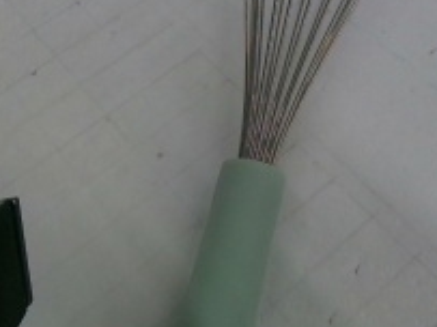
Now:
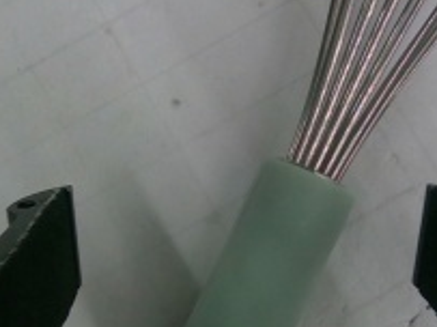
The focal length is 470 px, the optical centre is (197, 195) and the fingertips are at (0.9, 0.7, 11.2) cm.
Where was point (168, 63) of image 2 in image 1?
[151, 131]
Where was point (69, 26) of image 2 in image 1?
[82, 121]
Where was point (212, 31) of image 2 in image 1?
[177, 107]
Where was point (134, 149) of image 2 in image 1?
[135, 189]
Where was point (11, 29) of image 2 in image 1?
[43, 128]
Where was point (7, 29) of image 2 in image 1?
[40, 129]
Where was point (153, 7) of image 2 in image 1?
[136, 100]
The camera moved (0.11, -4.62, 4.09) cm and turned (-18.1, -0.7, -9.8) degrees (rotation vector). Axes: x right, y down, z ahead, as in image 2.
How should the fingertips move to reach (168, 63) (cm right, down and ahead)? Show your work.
Match in image 1: (151, 131)
Lens distortion: small
With the camera's turn undone = (151, 131) rotated by (18.1, 0.7, 9.8) degrees = (179, -39)
Disparity in y = -39 − 63 = -102 px
Pixels from centre = -39 − 195 = -234 px
Depth = (focal length × move down − pixels from centre × move ahead) / disparity = (470 × (-4.62) − (-234) × 4.09) / (-102) = (-2171.4 − (-957.06)) / (-102) = -1214.34 / (-102) = 11.9 cm
Right of the camera = (x − centre x) × depth / focal length = (168 − 197) × 11.9 / 470 = -0.7 cm
Down from the camera = (y − centre y) × depth / focal length = (63 − 195) × 11.9 / 470 = -3.3 cm
Offset = (right, down, depth) − fingertips = (-0.7, -3.3, 11.9) − (0.9, 0.7, 11.2) = (-1.6, -4.0, 0.7) cm
Between the fingers? no
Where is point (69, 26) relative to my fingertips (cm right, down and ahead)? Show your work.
Match in image 1: (82, 121)
Lens distortion: small
With the camera's turn undone = (82, 121) rotated by (18.1, 0.7, 9.8) degrees = (105, -65)
Disparity in y = -65 − 26 = -91 px
Pixels from centre = -65 − 195 = -260 px
Depth = (focal length × move down − pixels from centre × move ahead) / disparity = (470 × (-4.62) − (-260) × 4.09) / (-91) = (-2171.4 − (-1063.4)) / (-91) = -1108 / (-91) = 12.2 cm
Right of the camera = (x − centre x) × depth / focal length = (69 − 197) × 12.2 / 470 = -3.3 cm
Down from the camera = (y − centre y) × depth / focal length = (26 − 195) × 12.2 / 470 = -4.4 cm
Offset = (right, down, depth) − fingertips = (-3.3, -4.4, 12.2) − (0.9, 0.7, 11.2) = (-4.2, -5.1, 1.0) cm
Between the fingers? no
